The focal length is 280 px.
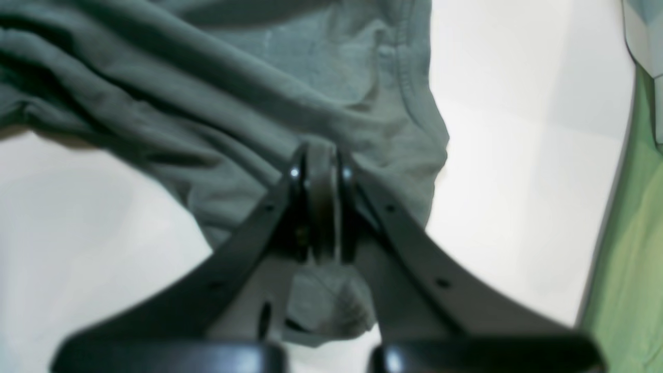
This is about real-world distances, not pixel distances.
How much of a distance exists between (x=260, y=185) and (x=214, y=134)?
0.041 m

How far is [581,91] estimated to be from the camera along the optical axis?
31.2 cm

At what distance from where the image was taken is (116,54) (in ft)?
0.516

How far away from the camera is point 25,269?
0.482ft

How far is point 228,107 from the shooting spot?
0.565 feet

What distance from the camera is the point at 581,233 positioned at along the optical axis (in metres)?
0.275

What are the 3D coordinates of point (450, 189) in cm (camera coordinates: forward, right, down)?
(23.7, 9.8, 0.2)

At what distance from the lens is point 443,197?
0.234 m

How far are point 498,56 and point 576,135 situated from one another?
0.121 metres

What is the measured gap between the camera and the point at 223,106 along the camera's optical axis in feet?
0.563

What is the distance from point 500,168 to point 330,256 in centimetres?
22.3

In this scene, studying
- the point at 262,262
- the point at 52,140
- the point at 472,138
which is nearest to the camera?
the point at 262,262

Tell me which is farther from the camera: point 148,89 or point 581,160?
point 581,160

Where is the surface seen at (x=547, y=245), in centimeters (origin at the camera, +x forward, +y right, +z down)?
(25.9, 19.7, 5.4)

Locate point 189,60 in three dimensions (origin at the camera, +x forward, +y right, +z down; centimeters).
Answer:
(16.5, -8.3, -7.4)

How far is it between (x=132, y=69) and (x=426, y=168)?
7.69 inches

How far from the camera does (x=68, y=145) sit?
0.158 metres

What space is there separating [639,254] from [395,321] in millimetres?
371

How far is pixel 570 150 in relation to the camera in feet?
0.950

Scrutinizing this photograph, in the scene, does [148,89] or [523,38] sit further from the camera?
[523,38]

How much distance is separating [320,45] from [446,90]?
0.122 metres

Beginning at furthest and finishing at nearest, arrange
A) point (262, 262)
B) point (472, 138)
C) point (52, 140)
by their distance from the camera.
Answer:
point (472, 138) > point (52, 140) > point (262, 262)
